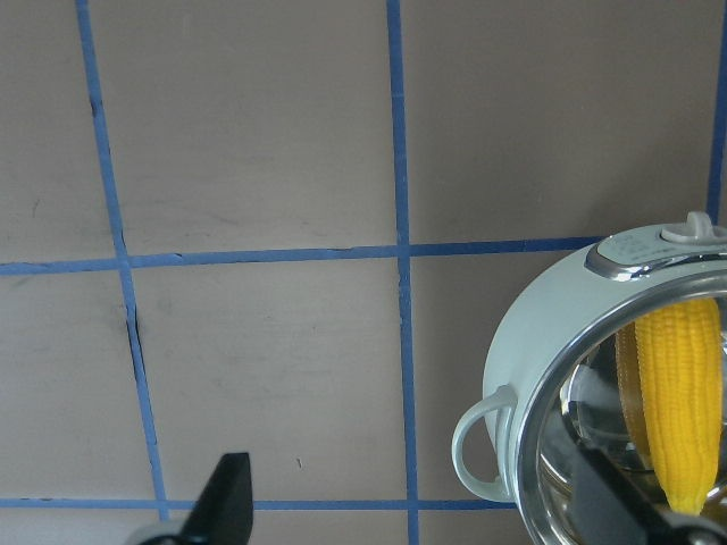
### How far back from the lens is the corn at 679,335?
A. 19.8 centimeters
B. 11.6 centimeters
C. 33.8 centimeters
D. 6.8 centimeters
C.

### Is the corn at 679,335 right of the gripper or left of it?
A. right
B. left
A.

